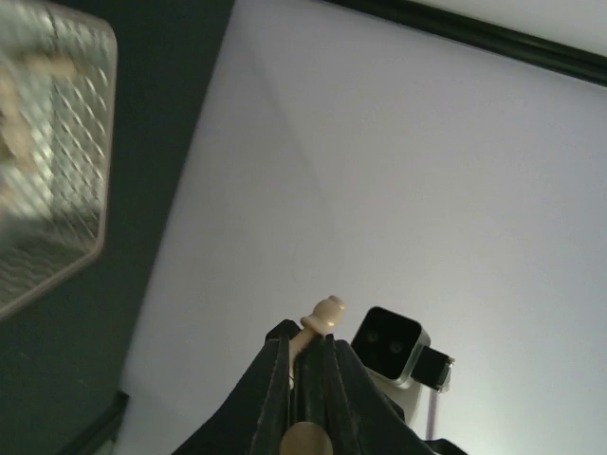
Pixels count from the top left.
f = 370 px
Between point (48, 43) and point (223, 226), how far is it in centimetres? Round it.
38 cm.
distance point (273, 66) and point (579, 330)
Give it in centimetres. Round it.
65 cm.
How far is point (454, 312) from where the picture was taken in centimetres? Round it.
59 cm.
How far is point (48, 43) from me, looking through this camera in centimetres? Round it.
24 cm.
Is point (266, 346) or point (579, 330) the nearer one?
Point (266, 346).
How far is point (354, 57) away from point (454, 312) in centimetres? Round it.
44 cm.
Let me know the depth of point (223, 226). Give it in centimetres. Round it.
60 cm.
